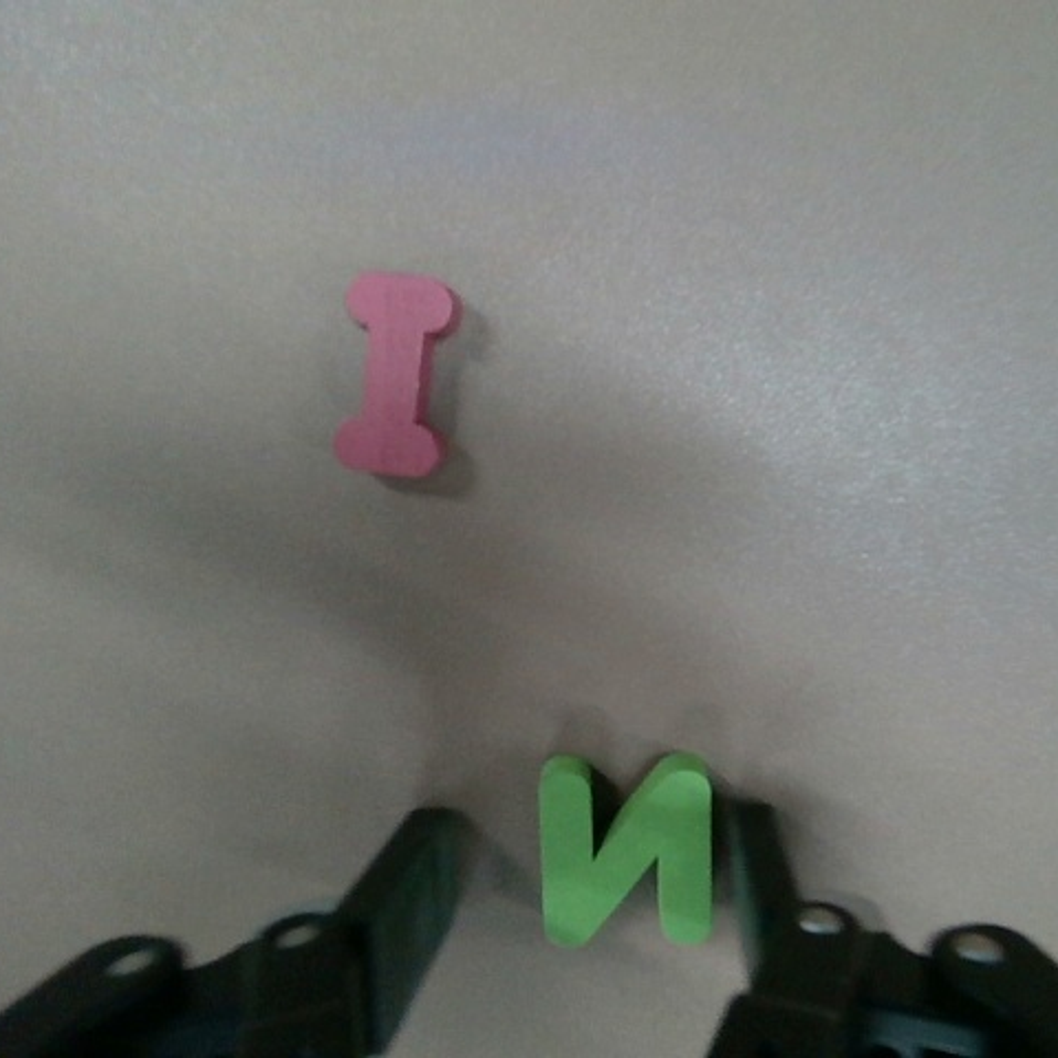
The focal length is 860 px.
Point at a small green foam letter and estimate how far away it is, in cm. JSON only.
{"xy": [657, 827], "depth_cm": 14.4}
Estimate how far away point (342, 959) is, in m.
0.108
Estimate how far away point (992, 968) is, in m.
0.102
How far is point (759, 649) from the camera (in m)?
0.149
